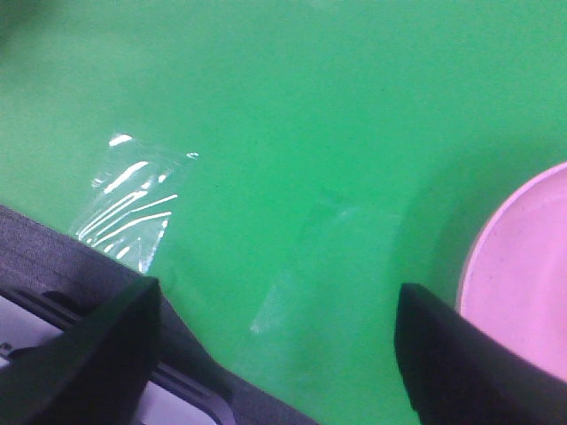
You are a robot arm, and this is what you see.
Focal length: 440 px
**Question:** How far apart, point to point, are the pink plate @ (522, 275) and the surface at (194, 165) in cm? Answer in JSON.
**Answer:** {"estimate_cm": 22.2}

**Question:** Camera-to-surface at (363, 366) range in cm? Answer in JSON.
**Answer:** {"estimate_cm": 27.3}

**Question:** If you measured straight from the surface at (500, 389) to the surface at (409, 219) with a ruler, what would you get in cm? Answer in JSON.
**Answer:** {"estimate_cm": 21.7}

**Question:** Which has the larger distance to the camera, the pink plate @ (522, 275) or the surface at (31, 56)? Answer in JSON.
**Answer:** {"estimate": "surface at (31, 56)"}

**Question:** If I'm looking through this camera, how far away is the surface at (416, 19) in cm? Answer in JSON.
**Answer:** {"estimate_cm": 32.5}

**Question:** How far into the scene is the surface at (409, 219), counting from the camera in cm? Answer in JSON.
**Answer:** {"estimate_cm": 29.1}

